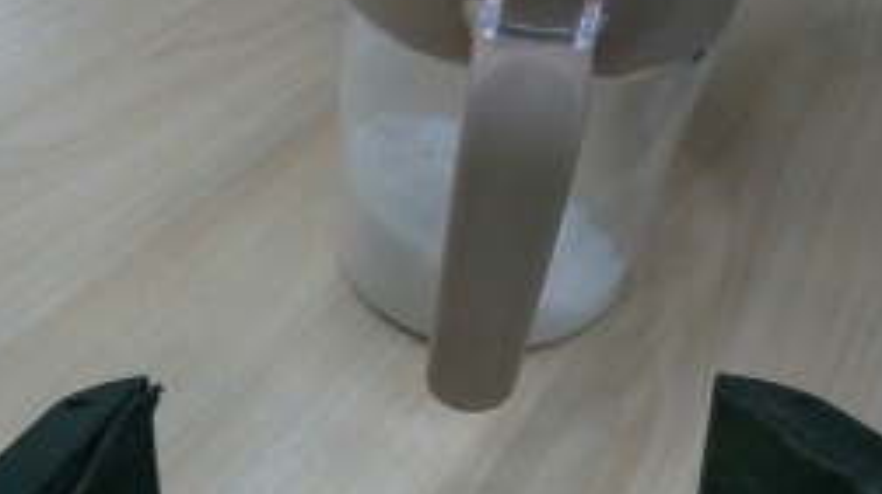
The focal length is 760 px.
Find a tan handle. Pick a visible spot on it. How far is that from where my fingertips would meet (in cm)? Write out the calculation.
Where the fingertips would meet: pixel (436, 415), depth ≈ 11.4 cm
Tan handle: pixel (526, 75), depth ≈ 11.0 cm
Forward = object depth - fingertip depth = 11.0 - 11.4 = -0.4 cm
Right of the fingertips ≈ 1.3 cm
Down from the fingertips ≈ -4.9 cm
Distance = sqrt(forward^2 + right^2 + down^2) = sqrt((-0.4)^2 + 1.3^2 + (-4.9)^2) = 5.1 cm
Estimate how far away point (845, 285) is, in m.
0.213
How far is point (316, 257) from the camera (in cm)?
21.2
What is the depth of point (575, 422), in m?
0.179
